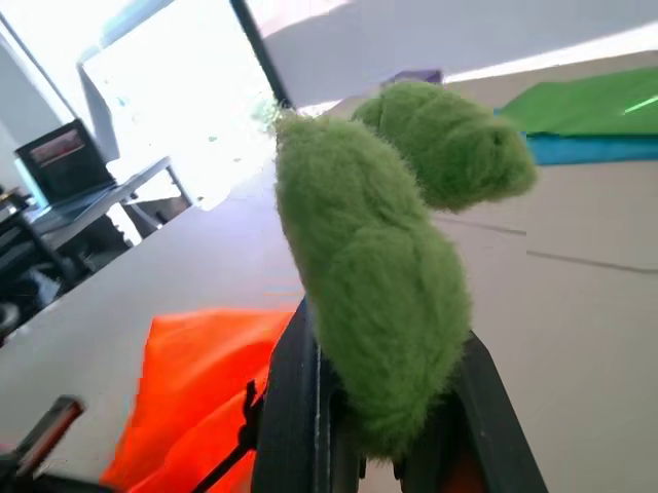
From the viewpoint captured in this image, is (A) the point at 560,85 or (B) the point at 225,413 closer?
(B) the point at 225,413

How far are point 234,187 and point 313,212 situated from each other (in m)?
0.702

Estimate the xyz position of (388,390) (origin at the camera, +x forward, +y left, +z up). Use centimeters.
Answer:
(5.8, -0.9, -2.1)

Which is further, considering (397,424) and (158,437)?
(158,437)

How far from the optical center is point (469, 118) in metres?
0.071

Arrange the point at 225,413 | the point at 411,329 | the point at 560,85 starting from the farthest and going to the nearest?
the point at 560,85, the point at 225,413, the point at 411,329

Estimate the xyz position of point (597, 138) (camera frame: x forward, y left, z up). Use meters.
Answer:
(0.378, -0.253, 0.101)

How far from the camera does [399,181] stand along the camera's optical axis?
6.2 centimetres

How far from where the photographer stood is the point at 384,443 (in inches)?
2.37

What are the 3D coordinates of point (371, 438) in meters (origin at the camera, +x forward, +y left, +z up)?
(0.060, -0.007, -0.029)

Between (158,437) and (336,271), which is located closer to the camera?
(336,271)

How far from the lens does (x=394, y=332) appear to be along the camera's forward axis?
0.057m

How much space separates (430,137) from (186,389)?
0.872ft

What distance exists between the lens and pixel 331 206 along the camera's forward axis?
0.192 feet

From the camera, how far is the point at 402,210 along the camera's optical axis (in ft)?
0.197

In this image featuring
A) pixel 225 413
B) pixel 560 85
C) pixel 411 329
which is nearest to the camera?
pixel 411 329

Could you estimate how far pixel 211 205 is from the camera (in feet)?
2.323

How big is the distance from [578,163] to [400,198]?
37.6 centimetres

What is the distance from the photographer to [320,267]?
0.060m

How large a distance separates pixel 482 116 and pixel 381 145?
0.067 ft

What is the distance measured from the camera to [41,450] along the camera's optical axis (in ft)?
0.583

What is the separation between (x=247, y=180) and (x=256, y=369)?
1.651 feet

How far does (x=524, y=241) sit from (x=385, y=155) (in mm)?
285
